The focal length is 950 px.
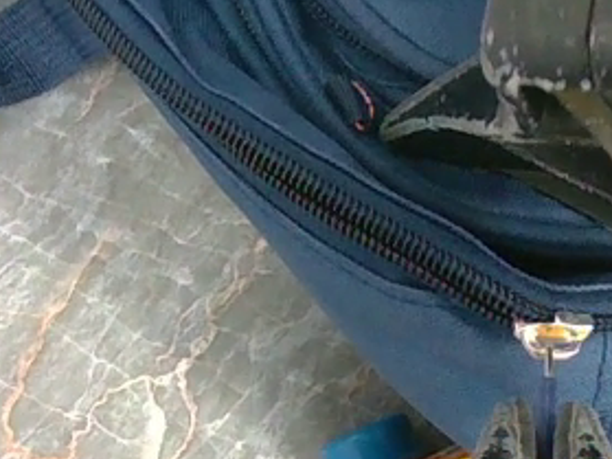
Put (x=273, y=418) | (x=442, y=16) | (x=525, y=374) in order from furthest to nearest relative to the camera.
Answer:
(x=273, y=418) → (x=442, y=16) → (x=525, y=374)

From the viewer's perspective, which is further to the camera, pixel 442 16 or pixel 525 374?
pixel 442 16

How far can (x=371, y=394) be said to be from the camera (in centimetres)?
29.2

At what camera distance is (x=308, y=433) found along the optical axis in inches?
11.34

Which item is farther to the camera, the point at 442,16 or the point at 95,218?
the point at 95,218

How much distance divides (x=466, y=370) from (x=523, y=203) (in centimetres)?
3.5

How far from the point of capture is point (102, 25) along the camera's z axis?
203 millimetres

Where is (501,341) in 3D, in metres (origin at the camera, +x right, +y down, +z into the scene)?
(0.036, 0.021, 0.175)

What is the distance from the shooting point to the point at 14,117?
0.31m

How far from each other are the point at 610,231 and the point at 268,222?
0.07 m

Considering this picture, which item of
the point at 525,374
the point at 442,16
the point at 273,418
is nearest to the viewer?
the point at 525,374

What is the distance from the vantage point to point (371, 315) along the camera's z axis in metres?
0.19

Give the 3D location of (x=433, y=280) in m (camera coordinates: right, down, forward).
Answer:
(0.023, 0.009, 0.173)

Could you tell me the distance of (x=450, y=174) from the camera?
0.19 m

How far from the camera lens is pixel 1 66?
0.30 metres

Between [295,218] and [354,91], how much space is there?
0.04 meters

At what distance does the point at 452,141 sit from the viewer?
0.591 feet

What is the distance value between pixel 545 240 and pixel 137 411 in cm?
14.8

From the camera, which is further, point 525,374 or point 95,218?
point 95,218

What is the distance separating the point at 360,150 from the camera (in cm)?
19.9

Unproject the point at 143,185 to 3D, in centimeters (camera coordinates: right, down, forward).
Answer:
(-4.5, -1.2, 30.5)
